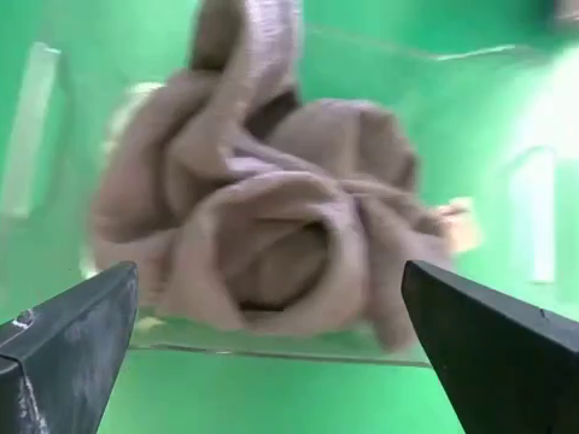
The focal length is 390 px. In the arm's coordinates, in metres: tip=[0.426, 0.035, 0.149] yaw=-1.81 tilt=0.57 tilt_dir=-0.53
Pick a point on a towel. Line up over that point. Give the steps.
Towel: at (259, 209)
Where the gripper would land: (238, 287)
Gap right in the image ≈ 0.006 m
Gap up in the image ≈ 0.032 m
Image right, in the arm's axes = (cos(yaw), sin(yaw)) = (cos(-1.81), sin(-1.81)) = (-0.237, -0.972)
Image up, in the arm's axes = (-sin(yaw), cos(yaw)) = (0.972, -0.237)
Move = gap right * image right + gap up * image up = 0.006 * (-0.237, -0.972) + 0.032 * (0.972, -0.237) = (0.030, -0.013) m
Target = tip + move = (0.426, 0.035) + (0.030, -0.013) = (0.456, 0.022) m
Distance to move = sqrt(0.030^2 + (-0.013)^2) = 0.033 m
Lined up to begin with (within 0.02 m)? 0.033 >= 0.02, so no
